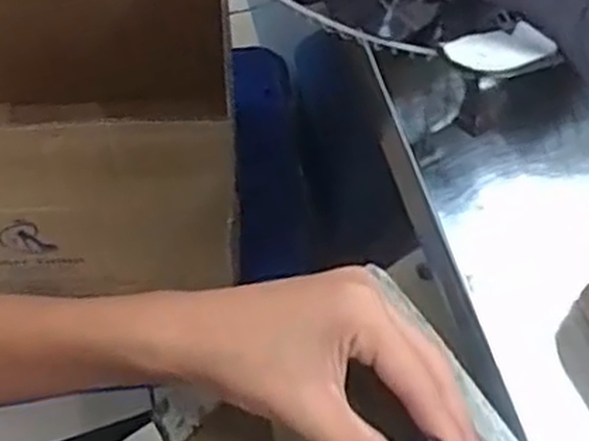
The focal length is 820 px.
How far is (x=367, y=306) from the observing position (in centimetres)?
36.4

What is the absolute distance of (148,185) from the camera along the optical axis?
795mm

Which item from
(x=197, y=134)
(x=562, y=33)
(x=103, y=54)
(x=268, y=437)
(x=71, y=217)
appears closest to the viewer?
(x=268, y=437)

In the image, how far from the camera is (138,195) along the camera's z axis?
2.654 ft

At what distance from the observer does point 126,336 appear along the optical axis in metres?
0.378

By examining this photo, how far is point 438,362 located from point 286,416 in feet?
0.231

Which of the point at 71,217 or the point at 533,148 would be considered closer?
the point at 533,148

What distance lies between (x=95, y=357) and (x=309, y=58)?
0.874m

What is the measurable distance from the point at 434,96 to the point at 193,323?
0.265 m

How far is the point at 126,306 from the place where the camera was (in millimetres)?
391

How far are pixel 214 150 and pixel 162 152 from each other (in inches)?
1.89

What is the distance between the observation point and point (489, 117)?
47.4 cm

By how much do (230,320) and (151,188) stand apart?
1.473 ft

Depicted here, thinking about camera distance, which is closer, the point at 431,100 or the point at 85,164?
the point at 431,100

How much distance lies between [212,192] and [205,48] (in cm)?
30.6

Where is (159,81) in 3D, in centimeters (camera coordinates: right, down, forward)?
(-18.0, -18.7, 107.9)

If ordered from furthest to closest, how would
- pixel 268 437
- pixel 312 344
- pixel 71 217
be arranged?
pixel 71 217, pixel 268 437, pixel 312 344

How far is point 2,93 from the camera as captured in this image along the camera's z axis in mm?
1045

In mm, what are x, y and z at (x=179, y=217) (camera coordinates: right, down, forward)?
(-119, -3, 846)

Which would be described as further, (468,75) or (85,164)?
(85,164)

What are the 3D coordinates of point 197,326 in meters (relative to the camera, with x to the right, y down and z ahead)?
(-0.044, 0.047, 0.374)

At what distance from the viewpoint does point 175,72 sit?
1072 millimetres

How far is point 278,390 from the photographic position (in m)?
0.361
